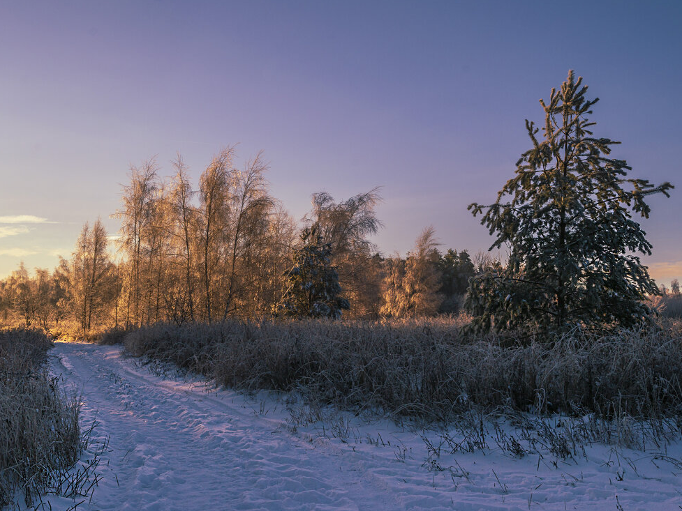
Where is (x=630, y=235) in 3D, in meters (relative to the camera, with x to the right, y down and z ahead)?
(4.71, -0.32, 7.09)

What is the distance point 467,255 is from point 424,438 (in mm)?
57206

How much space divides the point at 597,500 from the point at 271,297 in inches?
820

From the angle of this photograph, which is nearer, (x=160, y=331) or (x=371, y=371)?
(x=371, y=371)

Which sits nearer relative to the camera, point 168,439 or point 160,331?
point 168,439

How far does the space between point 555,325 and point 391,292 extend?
28.0m

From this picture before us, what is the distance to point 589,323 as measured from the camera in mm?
7441

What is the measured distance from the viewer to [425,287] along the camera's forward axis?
1321 inches

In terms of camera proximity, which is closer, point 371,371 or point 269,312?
point 371,371

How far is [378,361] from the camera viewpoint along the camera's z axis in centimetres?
691

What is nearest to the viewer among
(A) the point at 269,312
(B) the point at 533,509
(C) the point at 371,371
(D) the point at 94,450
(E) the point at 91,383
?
(B) the point at 533,509

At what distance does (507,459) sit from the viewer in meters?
4.38

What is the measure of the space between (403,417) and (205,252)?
59.7 ft

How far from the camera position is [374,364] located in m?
6.82

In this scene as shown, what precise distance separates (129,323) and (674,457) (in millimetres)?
25672

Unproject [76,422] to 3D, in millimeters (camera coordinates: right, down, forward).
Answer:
(-2896, 1833, 4366)

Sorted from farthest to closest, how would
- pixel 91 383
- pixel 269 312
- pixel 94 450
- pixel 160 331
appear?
pixel 269 312
pixel 160 331
pixel 91 383
pixel 94 450

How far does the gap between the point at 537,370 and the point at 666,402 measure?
1.32 meters

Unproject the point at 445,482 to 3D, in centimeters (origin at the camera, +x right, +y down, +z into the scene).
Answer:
(96, 211, 394)

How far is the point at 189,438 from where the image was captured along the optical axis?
5.51 m

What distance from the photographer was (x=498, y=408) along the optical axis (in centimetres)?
538

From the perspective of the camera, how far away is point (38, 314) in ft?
119

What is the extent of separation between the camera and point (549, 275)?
7.58 metres
